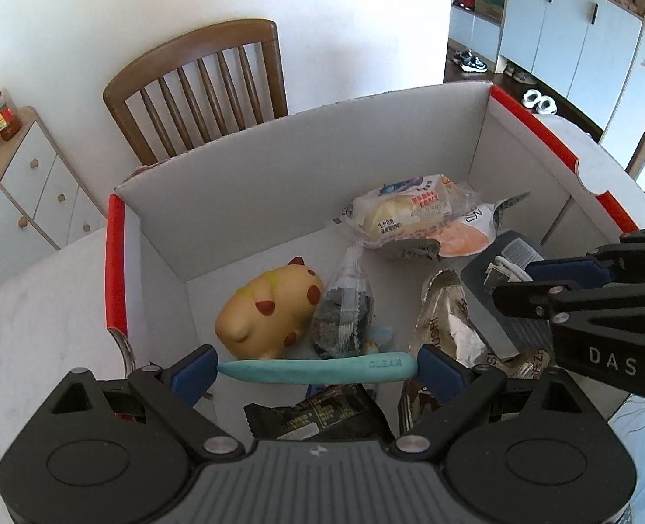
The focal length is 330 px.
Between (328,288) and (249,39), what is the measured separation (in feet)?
2.470

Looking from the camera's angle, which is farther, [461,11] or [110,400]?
[461,11]

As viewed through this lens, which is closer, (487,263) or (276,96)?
(487,263)

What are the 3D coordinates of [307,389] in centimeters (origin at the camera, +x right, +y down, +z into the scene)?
(-0.9, 8.1, 19.6)

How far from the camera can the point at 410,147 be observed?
0.227 m

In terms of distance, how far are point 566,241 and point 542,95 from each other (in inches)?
91.57

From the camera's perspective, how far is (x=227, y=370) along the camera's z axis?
14.3 centimetres

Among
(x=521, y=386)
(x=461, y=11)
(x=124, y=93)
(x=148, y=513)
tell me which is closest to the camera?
(x=148, y=513)

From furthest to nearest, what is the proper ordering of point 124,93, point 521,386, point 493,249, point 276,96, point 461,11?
point 461,11, point 276,96, point 124,93, point 493,249, point 521,386

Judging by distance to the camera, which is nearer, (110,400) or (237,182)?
(110,400)

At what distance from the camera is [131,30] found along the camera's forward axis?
1.796 feet

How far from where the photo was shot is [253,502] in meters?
0.042

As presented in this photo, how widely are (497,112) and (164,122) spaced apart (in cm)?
79.5

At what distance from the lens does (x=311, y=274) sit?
203mm

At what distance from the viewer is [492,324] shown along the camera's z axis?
0.178 metres

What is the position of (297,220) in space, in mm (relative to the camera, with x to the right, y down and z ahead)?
(-19, -31, 246)

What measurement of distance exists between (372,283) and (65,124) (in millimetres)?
941

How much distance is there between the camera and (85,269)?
268 mm

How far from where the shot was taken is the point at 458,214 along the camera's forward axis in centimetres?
18.8

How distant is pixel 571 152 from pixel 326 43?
858 millimetres

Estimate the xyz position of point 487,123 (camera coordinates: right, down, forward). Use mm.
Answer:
(132, -112, 222)

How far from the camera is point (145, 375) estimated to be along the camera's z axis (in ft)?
0.279

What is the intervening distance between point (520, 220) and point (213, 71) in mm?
801
